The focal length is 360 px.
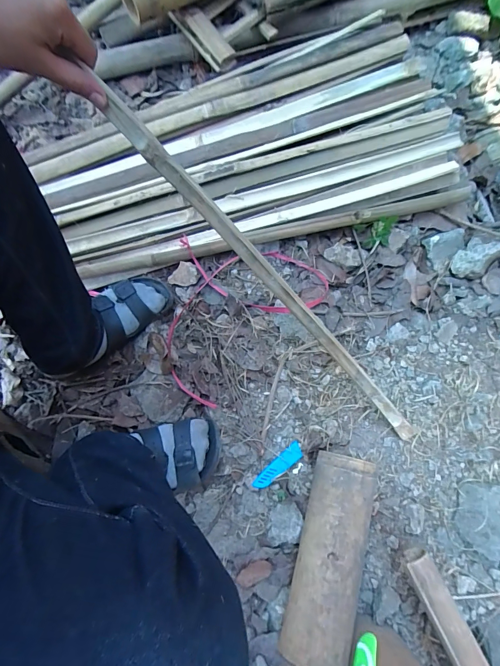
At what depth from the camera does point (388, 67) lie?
738mm

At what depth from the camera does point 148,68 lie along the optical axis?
888 millimetres

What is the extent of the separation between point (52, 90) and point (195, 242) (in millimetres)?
586

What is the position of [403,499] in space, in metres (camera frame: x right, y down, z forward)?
(0.246, 0.268, 0.576)

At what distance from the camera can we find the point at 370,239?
721 mm

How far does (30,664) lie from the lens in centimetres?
18.0

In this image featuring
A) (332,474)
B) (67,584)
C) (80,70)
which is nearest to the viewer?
(67,584)

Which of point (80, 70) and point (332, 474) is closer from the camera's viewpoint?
point (80, 70)

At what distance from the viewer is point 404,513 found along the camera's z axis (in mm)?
566

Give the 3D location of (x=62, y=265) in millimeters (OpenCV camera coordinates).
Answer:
(-258, -93, 495)

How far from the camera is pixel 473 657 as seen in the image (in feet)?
1.373

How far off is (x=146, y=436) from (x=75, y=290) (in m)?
0.248

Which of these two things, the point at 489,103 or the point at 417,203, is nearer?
the point at 417,203

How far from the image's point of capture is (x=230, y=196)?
0.689 meters

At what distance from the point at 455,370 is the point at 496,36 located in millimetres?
819

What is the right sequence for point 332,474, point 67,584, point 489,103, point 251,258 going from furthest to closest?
1. point 489,103
2. point 332,474
3. point 251,258
4. point 67,584

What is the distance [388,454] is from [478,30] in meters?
0.999

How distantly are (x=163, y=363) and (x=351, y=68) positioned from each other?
2.346 ft

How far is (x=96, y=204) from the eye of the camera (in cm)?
67.4

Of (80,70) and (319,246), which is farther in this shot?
(319,246)

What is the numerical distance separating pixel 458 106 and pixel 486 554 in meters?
0.931

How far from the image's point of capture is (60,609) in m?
0.190

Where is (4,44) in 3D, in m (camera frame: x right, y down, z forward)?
(-0.190, -0.225, 0.279)
